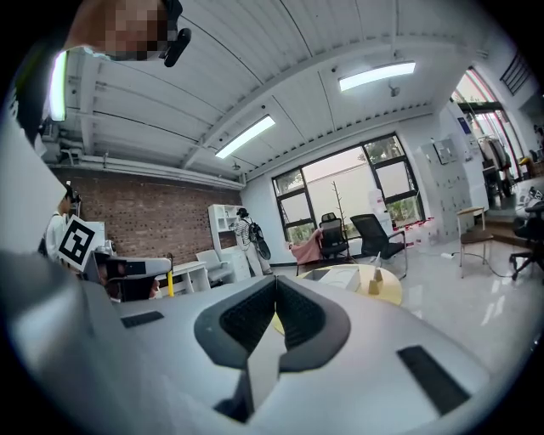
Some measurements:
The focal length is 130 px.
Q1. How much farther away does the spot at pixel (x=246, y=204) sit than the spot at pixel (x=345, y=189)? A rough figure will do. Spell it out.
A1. One hundred thirty centimetres

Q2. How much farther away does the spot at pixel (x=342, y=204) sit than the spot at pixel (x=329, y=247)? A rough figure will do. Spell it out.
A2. Fifty-two centimetres

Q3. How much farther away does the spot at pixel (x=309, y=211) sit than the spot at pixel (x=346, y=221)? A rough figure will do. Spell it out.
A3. Forty-four centimetres

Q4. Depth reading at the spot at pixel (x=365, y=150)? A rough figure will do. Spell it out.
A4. Two hundred fifty-nine centimetres

